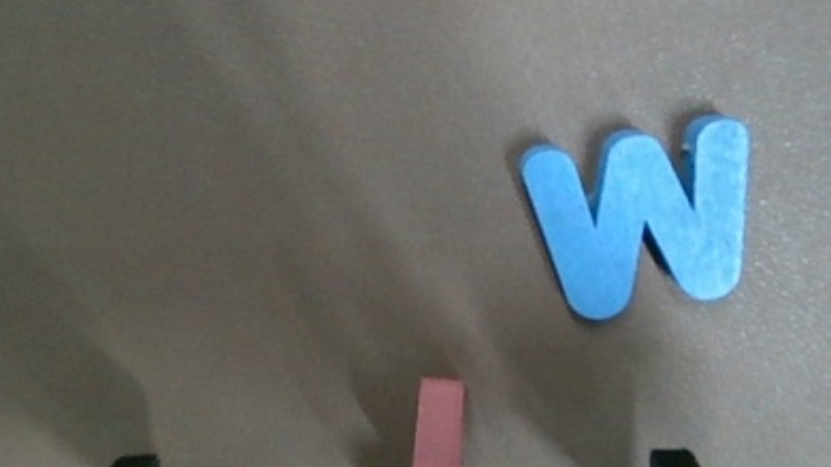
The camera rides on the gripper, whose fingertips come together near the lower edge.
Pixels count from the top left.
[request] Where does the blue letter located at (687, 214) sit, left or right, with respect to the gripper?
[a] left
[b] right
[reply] [b] right
